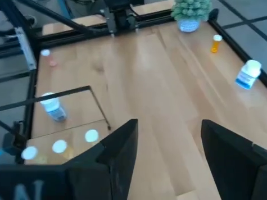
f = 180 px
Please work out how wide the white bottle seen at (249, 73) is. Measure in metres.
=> Something like 0.054 m.
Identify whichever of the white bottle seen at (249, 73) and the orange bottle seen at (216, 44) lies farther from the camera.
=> Looks like the orange bottle.
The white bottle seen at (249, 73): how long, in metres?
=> 0.090 m or so.
